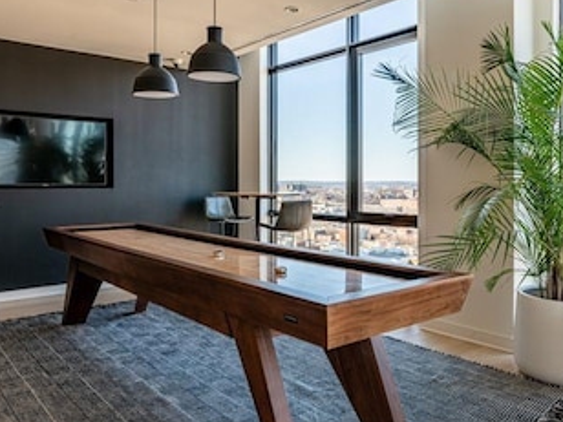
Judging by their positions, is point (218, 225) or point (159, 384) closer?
point (159, 384)

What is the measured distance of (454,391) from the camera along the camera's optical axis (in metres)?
2.91

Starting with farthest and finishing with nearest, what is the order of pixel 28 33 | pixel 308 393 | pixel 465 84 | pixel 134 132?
1. pixel 134 132
2. pixel 28 33
3. pixel 465 84
4. pixel 308 393

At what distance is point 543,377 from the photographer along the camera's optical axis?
118 inches

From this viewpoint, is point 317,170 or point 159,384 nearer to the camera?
point 159,384

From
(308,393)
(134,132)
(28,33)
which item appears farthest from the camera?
(134,132)

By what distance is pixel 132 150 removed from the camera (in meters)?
5.96

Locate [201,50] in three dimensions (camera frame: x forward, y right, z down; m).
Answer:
(3.08, -0.46, -0.96)

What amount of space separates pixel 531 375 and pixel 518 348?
17 centimetres

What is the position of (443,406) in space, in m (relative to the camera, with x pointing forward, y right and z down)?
(2.74, 0.86, 1.02)

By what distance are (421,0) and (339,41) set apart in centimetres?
146

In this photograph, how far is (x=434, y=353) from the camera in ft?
11.5

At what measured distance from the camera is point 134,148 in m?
5.97

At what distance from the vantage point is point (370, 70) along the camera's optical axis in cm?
511

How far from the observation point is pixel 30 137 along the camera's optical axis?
5324mm

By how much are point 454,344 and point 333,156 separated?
8.13ft

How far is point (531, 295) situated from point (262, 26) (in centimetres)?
315

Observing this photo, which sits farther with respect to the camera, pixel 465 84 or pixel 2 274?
pixel 2 274

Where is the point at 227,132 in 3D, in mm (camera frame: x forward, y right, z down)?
(6684, -672, -1017)

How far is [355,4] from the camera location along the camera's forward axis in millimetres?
3971

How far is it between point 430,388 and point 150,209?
4075 mm

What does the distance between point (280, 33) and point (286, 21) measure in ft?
1.33

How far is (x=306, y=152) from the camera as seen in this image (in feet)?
19.5
